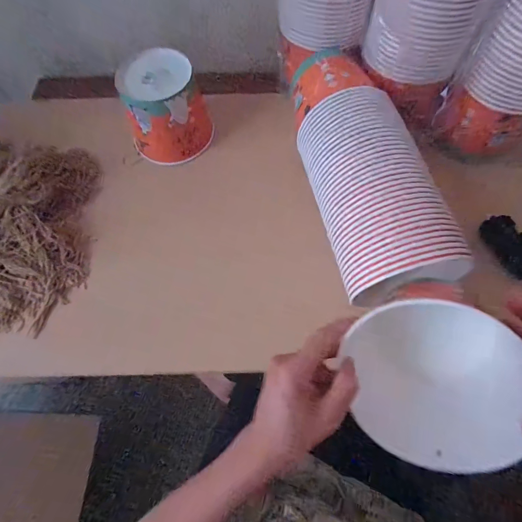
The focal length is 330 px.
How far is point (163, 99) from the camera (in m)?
0.531
